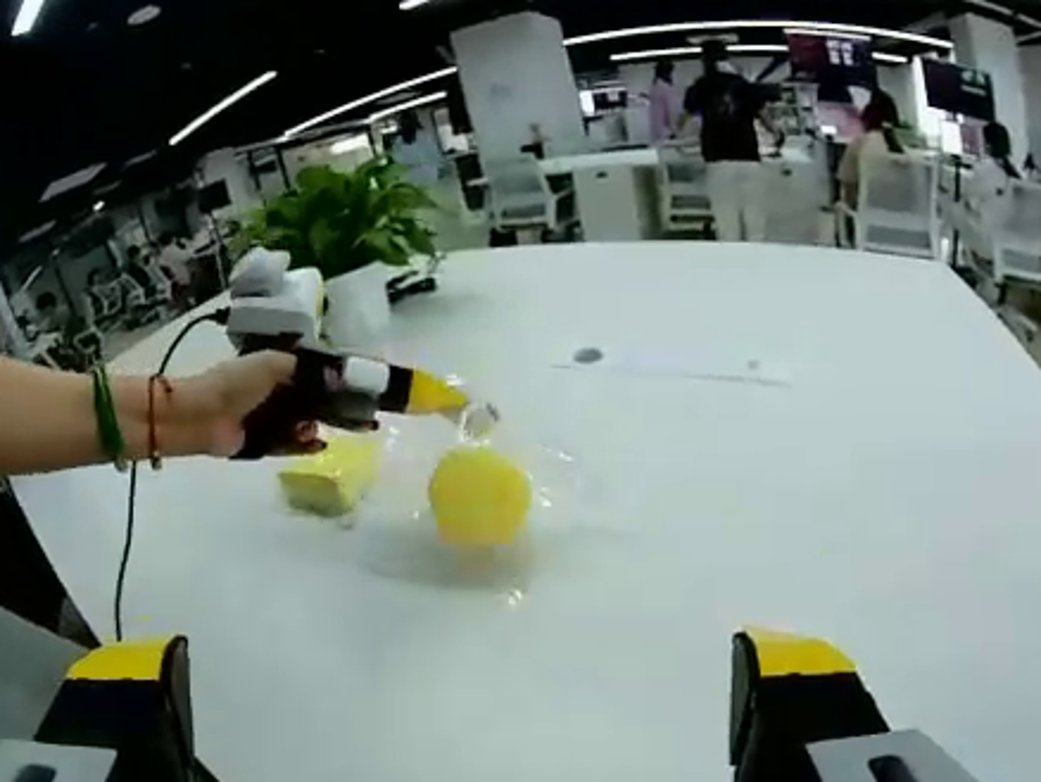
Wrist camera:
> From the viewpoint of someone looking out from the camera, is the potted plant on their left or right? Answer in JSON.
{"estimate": "left"}
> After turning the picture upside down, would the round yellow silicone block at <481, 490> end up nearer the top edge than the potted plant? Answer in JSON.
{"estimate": "yes"}
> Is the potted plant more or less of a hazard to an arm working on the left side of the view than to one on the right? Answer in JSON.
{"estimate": "more"}
